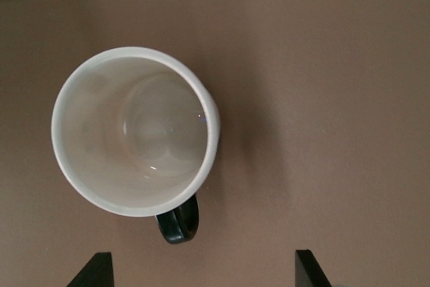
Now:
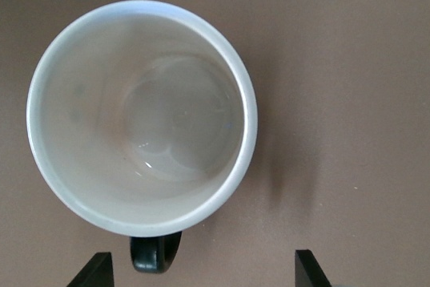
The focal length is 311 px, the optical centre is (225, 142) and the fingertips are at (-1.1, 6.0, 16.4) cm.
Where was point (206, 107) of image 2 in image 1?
[185, 111]
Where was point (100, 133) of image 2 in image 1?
[111, 155]
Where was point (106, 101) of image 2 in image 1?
[107, 130]
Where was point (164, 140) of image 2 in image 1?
[162, 146]
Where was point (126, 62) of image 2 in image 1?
[112, 96]
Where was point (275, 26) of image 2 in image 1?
[215, 28]
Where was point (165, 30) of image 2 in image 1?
[130, 64]
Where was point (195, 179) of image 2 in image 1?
[194, 168]
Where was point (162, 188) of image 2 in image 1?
[168, 182]
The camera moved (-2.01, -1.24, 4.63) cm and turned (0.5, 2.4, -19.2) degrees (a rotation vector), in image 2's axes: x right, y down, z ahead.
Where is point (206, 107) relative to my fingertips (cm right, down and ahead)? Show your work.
Match in image 1: (185, 111)
Lens distortion: small
With the camera's turn undone = (185, 111) rotated by (-0.5, -2.4, 19.2) degrees = (184, 100)
Parallax in x = 184 - 206 = -22 px
Pixels from centre = 184 - 225 = -41 px
Depth = (focal length * move right - pixels from centre * move ahead) / parallax = (311 * (-2.01) - (-41) * 4.63) / (-22) = (-625.11 - (-189.83)) / (-22) = -435.28 / (-22) = 19.8 cm
Right of the camera = (x - centre x) * depth / focal length = (206 - 225) * 19.8 / 311 = -1.2 cm
Down from the camera = (y - centre y) * depth / focal length = (107 - 142) * 19.8 / 311 = -2.2 cm
Offset = (right, down, depth) - fingertips = (-1.2, -2.2, 19.8) - (-1.1, 6.0, 16.4) = (-0.1, -8.2, 3.4) cm
Between the fingers? no
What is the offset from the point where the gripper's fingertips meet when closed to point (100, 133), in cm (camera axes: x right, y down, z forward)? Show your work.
Match in image 1: (111, 155)
Lens distortion: small
With the camera's turn undone = (111, 155) rotated by (-0.5, -2.4, 19.2) degrees = (98, 117)
Parallax in y = 117 - 133 = -16 px
Pixels from centre = 117 - 142 = -25 px
Depth = (focal length * move down - pixels from centre * move ahead) / parallax = (311 * (-1.24) - (-25) * 4.63) / (-16) = (-385.64 - (-115.75)) / (-16) = -269.89 / (-16) = 16.9 cm
Right of the camera = (x - centre x) * depth / focal length = (100 - 225) * 16.9 / 311 = -6.8 cm
Down from the camera = (y - centre y) * depth / focal length = (133 - 142) * 16.9 / 311 = -0.5 cm
Offset = (right, down, depth) - fingertips = (-6.8, -0.5, 16.9) - (-1.1, 6.0, 16.4) = (-5.7, -6.5, 0.5) cm
Between the fingers? no
